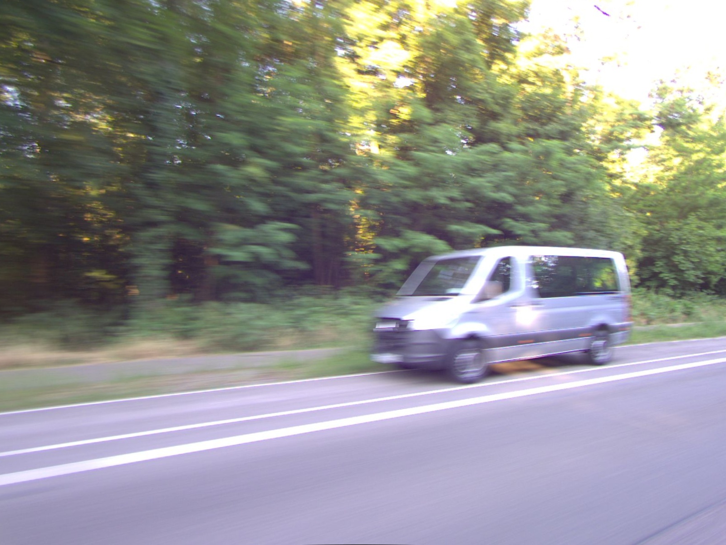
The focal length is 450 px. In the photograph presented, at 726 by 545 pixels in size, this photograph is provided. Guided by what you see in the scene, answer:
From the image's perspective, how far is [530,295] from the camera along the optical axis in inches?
319

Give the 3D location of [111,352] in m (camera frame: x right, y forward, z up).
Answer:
(-5.55, 9.83, -1.68)

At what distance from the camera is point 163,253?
11.7m

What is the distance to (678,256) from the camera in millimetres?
23746

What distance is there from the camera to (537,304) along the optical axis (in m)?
8.22

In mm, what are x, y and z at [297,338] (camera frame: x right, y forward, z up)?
(-1772, 12022, -1714)

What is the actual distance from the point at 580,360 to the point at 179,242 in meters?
14.0

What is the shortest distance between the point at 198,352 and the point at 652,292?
22.3 m

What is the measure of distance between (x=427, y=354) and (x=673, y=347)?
8.14 meters

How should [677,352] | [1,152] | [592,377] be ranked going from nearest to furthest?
[592,377] < [1,152] < [677,352]

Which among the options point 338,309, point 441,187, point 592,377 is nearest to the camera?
point 592,377

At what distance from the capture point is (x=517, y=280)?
26.2 feet

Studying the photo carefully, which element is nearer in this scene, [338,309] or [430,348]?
[430,348]

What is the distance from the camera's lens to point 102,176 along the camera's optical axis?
10.7 meters

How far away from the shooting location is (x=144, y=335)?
35.1 feet

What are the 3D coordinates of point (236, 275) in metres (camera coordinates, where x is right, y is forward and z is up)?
(-3.46, 12.21, -0.09)

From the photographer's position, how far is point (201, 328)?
36.5 feet

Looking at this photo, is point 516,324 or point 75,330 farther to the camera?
point 75,330

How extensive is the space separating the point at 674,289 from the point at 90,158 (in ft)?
92.1

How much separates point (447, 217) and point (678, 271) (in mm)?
15682

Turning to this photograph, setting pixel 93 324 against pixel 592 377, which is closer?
pixel 592 377

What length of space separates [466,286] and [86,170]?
9053mm

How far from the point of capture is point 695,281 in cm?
2940
